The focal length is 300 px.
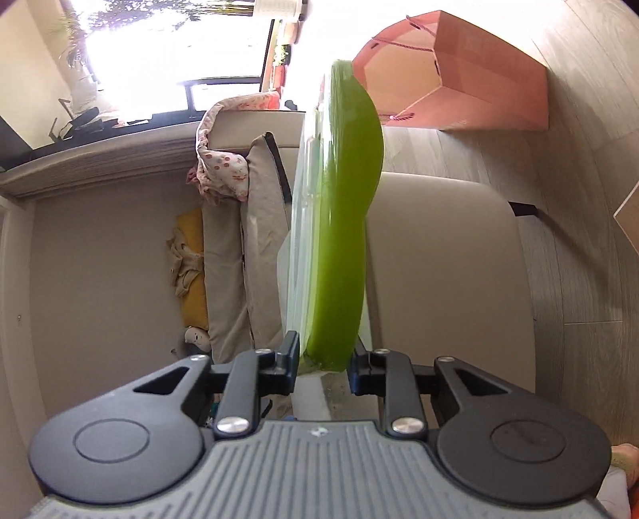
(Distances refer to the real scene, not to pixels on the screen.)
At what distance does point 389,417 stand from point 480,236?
1.011ft

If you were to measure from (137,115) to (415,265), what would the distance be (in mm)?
3464

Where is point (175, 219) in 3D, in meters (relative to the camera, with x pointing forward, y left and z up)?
(1.906, 1.015, 0.360)

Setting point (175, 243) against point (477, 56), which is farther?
point (175, 243)

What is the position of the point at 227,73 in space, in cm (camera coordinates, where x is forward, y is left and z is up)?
(309.2, 118.5, 254.0)

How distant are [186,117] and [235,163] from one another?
2.399 m

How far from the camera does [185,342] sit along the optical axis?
71.01 inches

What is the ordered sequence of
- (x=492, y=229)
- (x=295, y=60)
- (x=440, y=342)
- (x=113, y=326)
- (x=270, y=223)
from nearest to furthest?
(x=440, y=342), (x=492, y=229), (x=270, y=223), (x=113, y=326), (x=295, y=60)

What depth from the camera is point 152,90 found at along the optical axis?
267.7 centimetres

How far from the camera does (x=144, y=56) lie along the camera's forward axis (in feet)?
7.206

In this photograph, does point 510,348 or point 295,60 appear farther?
point 295,60

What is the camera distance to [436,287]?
279 millimetres

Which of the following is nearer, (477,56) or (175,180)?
(477,56)

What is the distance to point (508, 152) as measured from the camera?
0.455 m

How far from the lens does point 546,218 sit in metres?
0.396

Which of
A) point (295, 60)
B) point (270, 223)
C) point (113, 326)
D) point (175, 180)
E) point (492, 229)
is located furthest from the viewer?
point (295, 60)

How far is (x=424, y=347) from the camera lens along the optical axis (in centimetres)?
26.4

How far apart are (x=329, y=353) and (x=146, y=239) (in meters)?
2.136

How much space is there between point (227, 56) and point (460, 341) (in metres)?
3.755

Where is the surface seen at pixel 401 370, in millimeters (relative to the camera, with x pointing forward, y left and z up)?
(88, -26, -31)

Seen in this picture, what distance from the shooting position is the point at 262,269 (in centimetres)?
117.0

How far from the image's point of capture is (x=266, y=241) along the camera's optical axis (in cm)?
118.2

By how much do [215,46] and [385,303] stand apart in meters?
3.490
